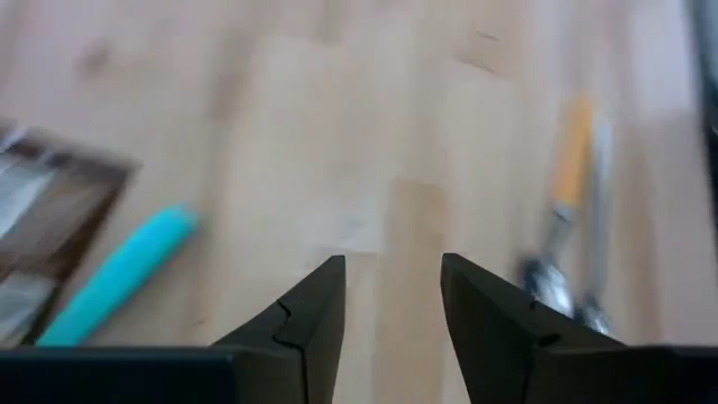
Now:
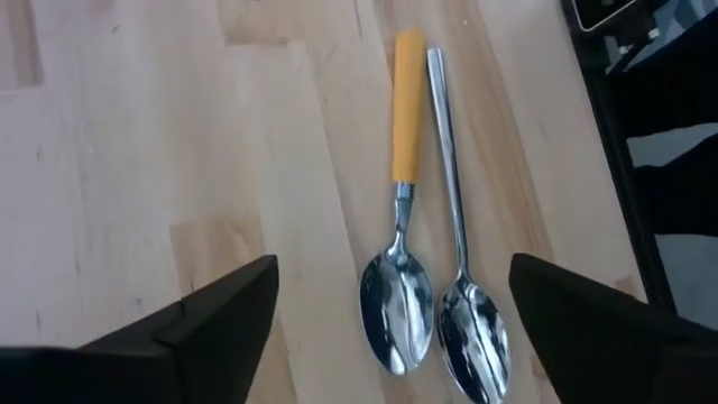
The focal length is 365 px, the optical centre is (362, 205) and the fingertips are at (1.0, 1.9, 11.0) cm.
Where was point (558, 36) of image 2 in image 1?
[691, 145]
